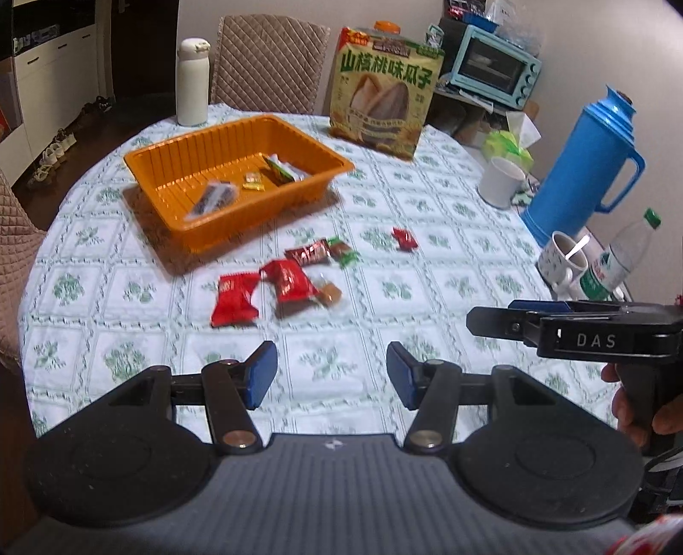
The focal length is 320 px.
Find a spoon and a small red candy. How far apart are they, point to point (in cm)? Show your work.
Spoon: pixel (579, 245), depth ~ 44.2 cm
Small red candy: pixel (404, 238), depth ~ 42.4 cm
Gap across the image ~ 34.1 cm
Depth gap = 44.2 - 42.4 = 1.8 cm
Distance = sqrt(gap across the image**2 + depth gap**2) = sqrt(34.1**2 + 1.8**2) = 34.1 cm
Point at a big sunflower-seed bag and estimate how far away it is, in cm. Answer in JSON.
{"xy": [384, 90], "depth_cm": 51.8}
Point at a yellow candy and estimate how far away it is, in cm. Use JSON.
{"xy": [253, 179], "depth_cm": 45.3}
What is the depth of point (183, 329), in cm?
28.9
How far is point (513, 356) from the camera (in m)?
0.345
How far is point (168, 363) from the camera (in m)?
0.261
